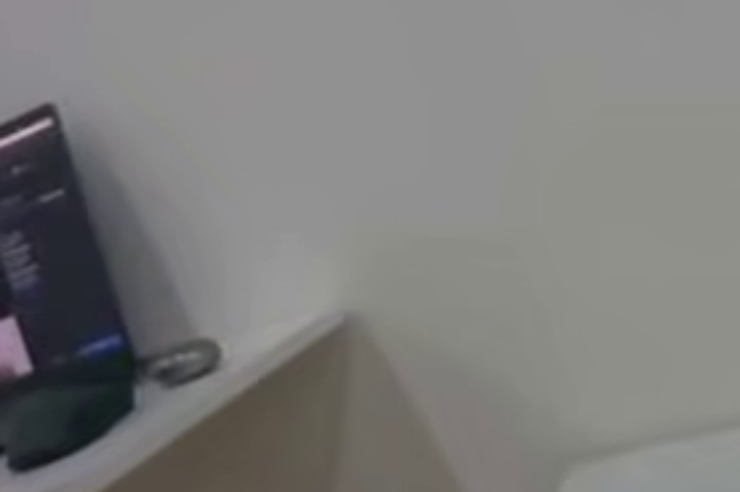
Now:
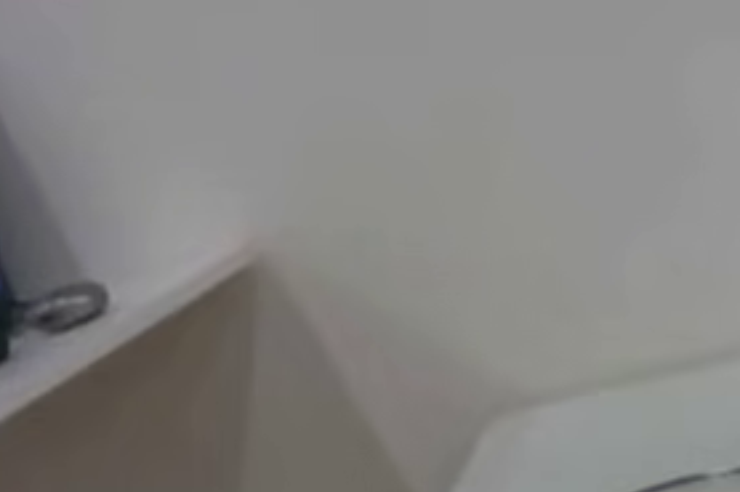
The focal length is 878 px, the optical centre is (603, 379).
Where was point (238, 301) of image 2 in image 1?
[333, 356]
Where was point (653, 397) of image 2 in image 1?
[729, 449]
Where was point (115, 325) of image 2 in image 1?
[227, 379]
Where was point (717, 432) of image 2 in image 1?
out of view
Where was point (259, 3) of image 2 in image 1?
[360, 81]
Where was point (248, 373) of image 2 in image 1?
[342, 422]
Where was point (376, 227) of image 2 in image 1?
[464, 285]
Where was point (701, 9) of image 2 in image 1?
out of view
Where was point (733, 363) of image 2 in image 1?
out of view
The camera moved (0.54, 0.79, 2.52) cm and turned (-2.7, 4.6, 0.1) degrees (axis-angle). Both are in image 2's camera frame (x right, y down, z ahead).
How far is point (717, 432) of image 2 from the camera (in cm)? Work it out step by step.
Same point in image 1: out of view, so can't triangulate
Depth: about 62.3 cm
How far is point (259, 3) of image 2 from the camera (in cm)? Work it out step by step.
Same point in image 1: (360, 81)
Lens distortion: small
Corrected for the turn = (360, 81) rotated by (2.7, -4.6, -0.1) degrees = (277, 26)
Parallax in y = 26 - 3 = 23 px
Pixels from centre = 26 - 379 = -353 px
Depth = (focal length * move down - pixels from centre * move ahead) / parallax = (878 * 0.79 - (-353) * 2.52) / 23 = (693.62 - (-889.56)) / 23 = 1583.18 / 23 = 68.8 cm
